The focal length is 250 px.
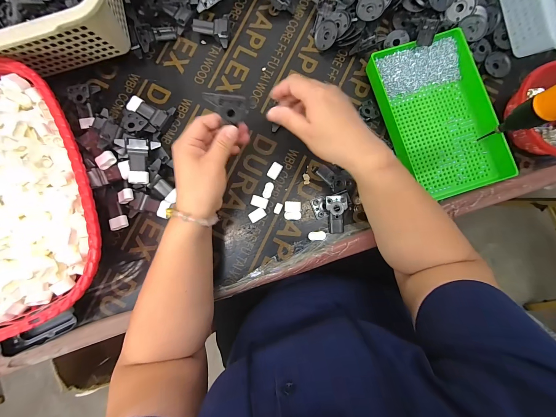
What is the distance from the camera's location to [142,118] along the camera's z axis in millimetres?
386

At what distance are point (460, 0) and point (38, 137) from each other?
0.671m

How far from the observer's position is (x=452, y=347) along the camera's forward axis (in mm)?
210

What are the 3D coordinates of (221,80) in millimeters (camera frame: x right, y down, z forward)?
(-96, -216, 417)

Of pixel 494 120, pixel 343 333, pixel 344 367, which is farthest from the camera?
pixel 494 120

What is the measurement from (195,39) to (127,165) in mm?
255

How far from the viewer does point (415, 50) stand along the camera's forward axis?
1.285 feet

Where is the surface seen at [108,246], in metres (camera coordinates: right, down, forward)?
(-0.269, 0.060, 0.392)

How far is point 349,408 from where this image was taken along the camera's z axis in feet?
0.644

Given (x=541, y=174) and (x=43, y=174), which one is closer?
(x=43, y=174)

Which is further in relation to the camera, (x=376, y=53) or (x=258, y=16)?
(x=258, y=16)

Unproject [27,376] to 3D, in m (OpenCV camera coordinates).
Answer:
(-1.045, 0.703, 1.031)

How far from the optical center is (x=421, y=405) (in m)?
0.185

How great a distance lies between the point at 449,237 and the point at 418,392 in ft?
0.672

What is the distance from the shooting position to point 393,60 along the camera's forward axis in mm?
391

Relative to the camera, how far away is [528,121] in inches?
11.30

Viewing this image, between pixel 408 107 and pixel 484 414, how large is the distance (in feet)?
1.285

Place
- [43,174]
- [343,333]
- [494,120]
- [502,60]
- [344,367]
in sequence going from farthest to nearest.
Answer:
[502,60]
[494,120]
[43,174]
[343,333]
[344,367]

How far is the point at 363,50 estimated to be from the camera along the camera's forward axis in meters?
0.408

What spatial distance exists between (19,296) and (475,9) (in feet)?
2.571

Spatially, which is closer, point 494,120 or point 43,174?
point 43,174

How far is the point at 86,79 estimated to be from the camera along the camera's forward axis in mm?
416

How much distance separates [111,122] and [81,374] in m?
0.572
